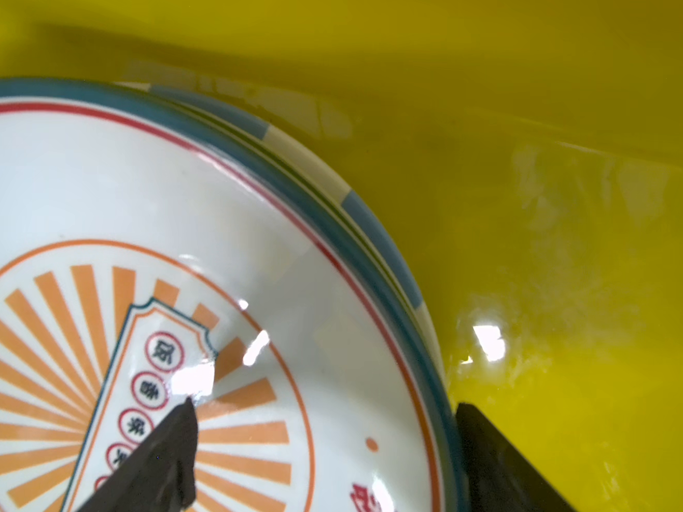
Along the gripper's pointing direction, the plate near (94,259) lies ahead of the fingertips by 0.023 m.
To point right at the plate, the image-frame shift for the gripper is up.
Relative to my fingers, the plate is on my left.
